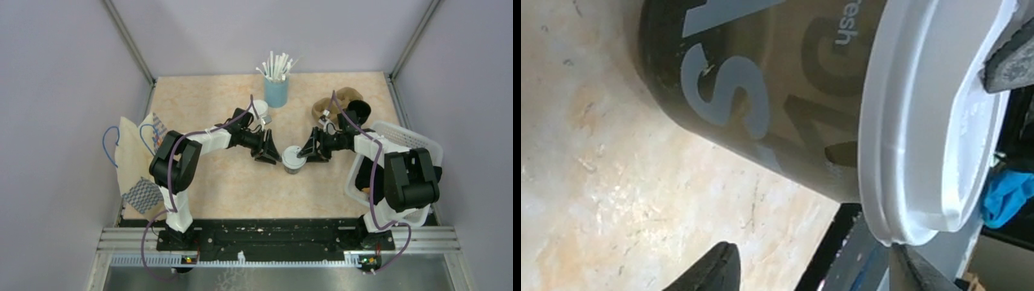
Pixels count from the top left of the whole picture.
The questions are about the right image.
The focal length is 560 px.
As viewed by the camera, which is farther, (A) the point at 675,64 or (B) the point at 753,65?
(A) the point at 675,64

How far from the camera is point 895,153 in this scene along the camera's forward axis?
124 mm

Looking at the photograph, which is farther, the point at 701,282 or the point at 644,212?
the point at 644,212

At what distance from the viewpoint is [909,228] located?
0.451 ft

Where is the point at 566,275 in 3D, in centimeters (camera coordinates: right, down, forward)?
(-6.7, 4.2, 17.9)

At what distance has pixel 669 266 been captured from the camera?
226 mm

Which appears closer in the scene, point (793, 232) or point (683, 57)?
point (683, 57)

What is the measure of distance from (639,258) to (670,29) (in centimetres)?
8.8

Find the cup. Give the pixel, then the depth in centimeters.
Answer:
(774, 45), 14.2 centimeters

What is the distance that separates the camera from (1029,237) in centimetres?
412.1

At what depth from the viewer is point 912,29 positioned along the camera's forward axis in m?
0.120

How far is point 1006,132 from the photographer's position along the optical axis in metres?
0.456

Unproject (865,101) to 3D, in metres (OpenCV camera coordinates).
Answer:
(0.020, -0.010, 0.123)

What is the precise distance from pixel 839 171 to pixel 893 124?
0.023 metres

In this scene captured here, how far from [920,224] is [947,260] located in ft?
2.228

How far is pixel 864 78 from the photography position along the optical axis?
126 millimetres

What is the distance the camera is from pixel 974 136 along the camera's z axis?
0.150 meters
